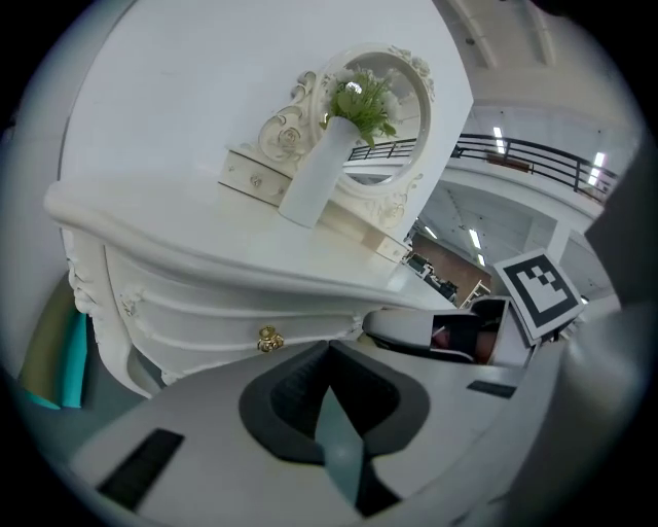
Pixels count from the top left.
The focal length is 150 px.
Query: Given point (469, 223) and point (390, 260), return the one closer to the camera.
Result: point (390, 260)
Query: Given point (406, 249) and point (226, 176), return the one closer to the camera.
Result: point (226, 176)
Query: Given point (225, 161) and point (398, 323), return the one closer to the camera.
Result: point (398, 323)
